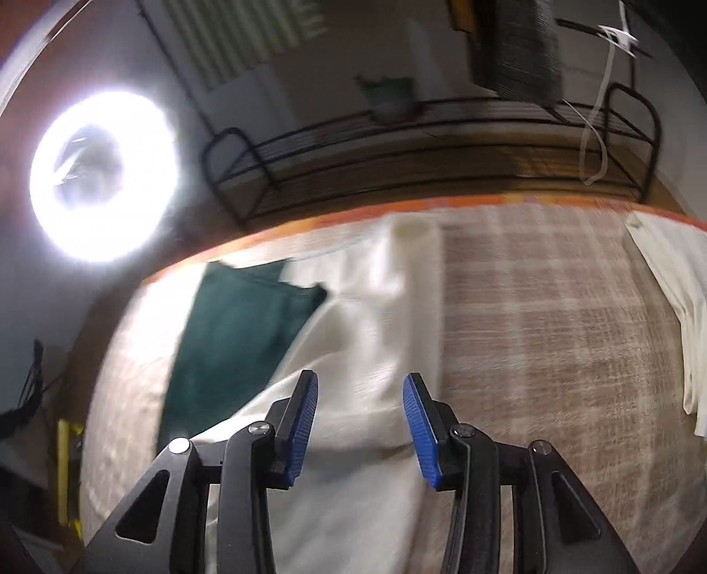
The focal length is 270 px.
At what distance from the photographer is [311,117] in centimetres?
96.2

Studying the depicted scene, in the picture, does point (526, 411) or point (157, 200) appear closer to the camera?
point (526, 411)

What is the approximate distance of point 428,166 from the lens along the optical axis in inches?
31.87

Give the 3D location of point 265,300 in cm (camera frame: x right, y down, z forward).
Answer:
(-7.8, -0.5, 22.7)

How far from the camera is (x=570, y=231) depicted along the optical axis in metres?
0.17

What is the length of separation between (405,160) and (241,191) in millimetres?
801

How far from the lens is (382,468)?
5.15 inches

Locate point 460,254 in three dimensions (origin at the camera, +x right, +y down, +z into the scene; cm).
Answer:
(8.0, -4.0, 19.3)

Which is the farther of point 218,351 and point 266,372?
point 218,351

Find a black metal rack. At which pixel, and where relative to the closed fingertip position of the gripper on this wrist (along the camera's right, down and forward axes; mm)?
(424,146), offset (268, -659, 765)

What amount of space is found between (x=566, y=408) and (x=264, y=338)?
213 millimetres

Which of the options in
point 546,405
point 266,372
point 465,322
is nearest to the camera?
point 546,405

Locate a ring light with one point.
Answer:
[104, 175]

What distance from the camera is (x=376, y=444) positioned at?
0.442ft

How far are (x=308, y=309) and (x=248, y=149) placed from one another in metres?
1.00

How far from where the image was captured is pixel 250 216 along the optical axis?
3.171 feet

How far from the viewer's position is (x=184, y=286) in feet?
1.04

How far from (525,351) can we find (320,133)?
2.941 ft

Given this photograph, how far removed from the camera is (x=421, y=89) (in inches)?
31.52
